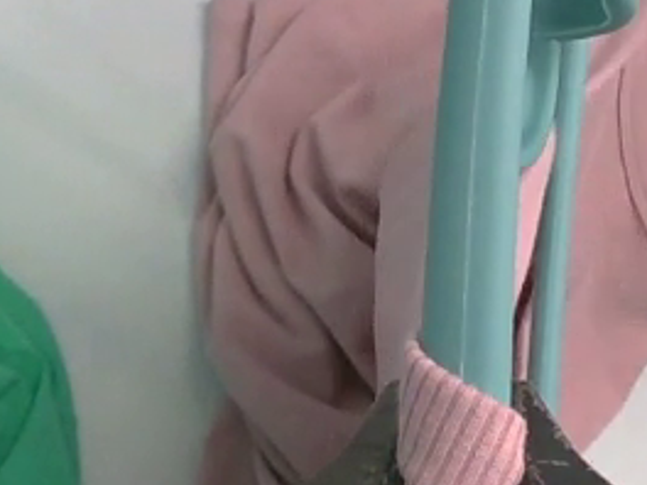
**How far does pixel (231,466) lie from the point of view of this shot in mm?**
368 millimeters

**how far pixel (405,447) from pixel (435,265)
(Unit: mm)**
21 millimeters

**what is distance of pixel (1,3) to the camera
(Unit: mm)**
434 millimeters

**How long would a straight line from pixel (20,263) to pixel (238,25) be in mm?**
140 millimeters

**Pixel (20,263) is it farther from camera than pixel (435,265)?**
Yes

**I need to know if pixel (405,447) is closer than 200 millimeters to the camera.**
Yes

